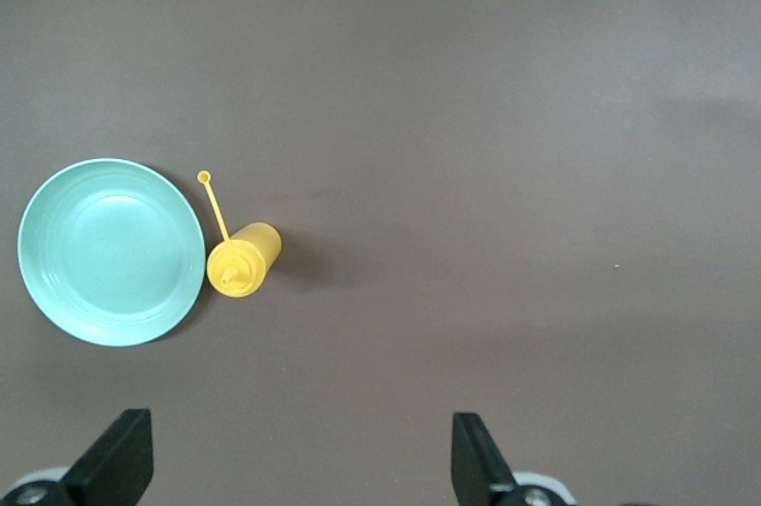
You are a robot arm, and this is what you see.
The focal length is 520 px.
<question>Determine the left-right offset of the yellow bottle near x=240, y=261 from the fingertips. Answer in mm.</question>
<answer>65 millimetres to the left</answer>
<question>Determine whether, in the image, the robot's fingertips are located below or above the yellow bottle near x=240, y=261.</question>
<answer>Below</answer>
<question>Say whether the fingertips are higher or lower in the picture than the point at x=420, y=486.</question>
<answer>Higher</answer>
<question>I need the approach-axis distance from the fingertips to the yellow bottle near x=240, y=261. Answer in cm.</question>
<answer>Approx. 24.6 centimetres</answer>
